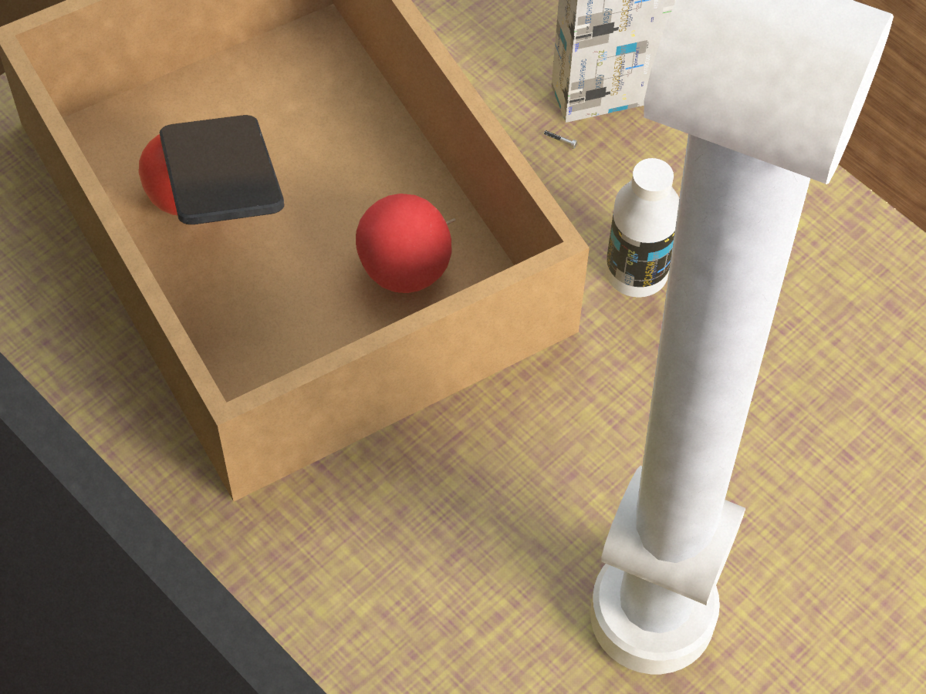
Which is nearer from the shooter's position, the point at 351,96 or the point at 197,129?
the point at 197,129

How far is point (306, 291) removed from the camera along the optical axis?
148.9cm

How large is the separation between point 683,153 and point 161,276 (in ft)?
1.45

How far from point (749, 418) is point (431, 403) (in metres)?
0.24

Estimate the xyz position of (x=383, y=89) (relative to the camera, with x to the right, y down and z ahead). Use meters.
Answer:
(-0.067, -0.218, 1.591)

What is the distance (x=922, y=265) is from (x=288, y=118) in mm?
533

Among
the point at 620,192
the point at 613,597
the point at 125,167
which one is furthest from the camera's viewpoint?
the point at 125,167

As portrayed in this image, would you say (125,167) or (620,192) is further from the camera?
(125,167)

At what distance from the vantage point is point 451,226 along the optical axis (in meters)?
1.52

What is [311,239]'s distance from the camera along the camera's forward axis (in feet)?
4.97

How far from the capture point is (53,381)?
4.751ft

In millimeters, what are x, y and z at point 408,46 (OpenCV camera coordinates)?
(-43, -239, 1502)

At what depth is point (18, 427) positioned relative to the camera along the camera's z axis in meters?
0.82

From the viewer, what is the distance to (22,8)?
6.268ft

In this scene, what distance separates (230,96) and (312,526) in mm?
404

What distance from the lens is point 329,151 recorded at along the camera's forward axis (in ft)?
5.11

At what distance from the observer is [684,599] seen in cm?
126.8
